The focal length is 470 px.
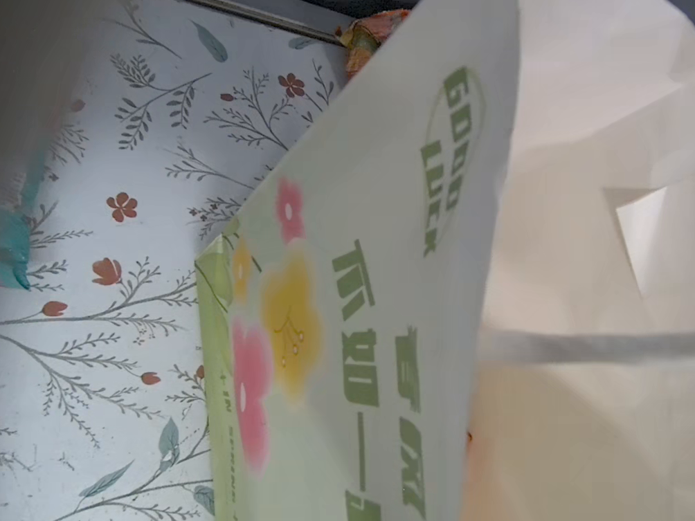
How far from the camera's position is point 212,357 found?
279 mm

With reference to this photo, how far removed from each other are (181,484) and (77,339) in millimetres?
99

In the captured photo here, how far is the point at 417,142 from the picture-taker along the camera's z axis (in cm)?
9.5

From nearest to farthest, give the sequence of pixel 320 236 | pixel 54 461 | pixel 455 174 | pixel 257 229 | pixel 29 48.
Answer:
pixel 455 174 < pixel 320 236 < pixel 257 229 < pixel 54 461 < pixel 29 48

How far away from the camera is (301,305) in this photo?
0.142 m

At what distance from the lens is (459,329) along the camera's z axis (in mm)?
75

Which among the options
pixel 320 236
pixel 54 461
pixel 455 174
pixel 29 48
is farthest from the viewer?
pixel 29 48

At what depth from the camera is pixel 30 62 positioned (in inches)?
12.48

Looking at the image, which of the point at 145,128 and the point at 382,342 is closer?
the point at 382,342

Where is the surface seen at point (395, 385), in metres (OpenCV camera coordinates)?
(0.011, 0.025, 0.096)

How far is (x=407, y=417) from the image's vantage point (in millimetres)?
90

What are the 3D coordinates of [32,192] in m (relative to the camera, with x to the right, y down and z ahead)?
(-0.169, -0.032, 0.305)

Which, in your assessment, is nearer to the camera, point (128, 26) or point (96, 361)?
point (96, 361)

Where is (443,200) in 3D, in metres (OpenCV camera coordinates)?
(0.018, -0.010, 0.086)

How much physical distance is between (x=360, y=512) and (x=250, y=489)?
0.098 m

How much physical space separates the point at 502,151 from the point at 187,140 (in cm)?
31.1

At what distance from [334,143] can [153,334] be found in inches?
9.02

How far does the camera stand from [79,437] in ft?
0.948

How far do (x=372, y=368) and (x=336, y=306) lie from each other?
23mm

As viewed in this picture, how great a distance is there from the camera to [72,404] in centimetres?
29.3

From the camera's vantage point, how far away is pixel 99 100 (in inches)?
13.48

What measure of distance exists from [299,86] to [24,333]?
234mm

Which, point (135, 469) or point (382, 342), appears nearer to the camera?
point (382, 342)
